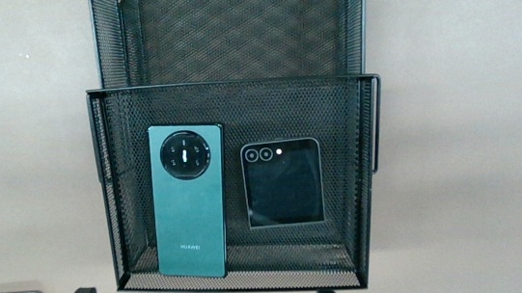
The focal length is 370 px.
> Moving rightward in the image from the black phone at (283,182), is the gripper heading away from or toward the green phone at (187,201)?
Away from
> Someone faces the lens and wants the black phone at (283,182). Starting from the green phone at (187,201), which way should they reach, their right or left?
Left
